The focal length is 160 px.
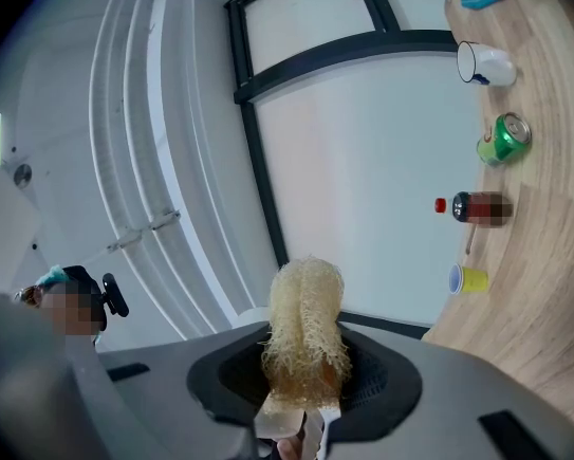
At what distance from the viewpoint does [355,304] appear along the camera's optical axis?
1069 mm

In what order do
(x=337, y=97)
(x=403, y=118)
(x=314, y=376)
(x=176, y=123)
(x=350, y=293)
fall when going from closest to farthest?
1. (x=314, y=376)
2. (x=403, y=118)
3. (x=337, y=97)
4. (x=176, y=123)
5. (x=350, y=293)

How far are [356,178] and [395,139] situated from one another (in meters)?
0.264

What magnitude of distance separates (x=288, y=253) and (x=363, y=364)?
1.189 meters

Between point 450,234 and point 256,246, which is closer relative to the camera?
point 450,234

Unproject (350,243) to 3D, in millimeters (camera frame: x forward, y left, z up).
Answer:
(910, -381, -81)

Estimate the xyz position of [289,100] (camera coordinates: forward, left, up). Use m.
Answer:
(0.774, 0.005, 0.725)

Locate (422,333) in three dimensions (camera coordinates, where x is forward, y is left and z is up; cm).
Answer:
(77.0, -96.3, -74.2)

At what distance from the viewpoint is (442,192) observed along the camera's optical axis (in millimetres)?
530

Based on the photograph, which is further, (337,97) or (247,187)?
(247,187)

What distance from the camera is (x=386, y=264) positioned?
82.3 cm

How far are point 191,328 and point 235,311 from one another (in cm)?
35.6

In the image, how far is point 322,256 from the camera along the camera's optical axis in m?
1.063

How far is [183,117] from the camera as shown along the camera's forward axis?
2.540 ft

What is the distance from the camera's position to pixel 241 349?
0.065 metres

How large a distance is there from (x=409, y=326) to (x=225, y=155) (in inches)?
66.46

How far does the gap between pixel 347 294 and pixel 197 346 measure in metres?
1.206

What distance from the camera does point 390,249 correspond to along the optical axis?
0.776m

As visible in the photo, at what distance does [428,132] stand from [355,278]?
0.926 m

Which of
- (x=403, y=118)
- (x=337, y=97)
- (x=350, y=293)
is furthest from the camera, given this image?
(x=350, y=293)

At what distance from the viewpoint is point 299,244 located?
1136 mm

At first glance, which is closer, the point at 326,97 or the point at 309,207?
the point at 326,97

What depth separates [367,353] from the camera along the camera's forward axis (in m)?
0.057
